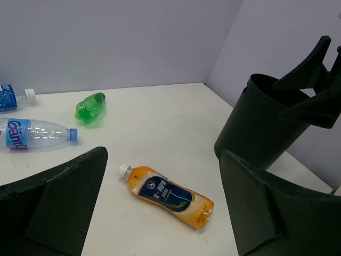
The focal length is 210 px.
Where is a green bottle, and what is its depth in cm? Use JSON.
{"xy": [89, 107], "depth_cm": 55.2}
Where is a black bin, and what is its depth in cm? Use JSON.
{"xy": [261, 128], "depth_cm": 52.0}
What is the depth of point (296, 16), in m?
0.732
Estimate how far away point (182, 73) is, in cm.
94.0
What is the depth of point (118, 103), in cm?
70.4
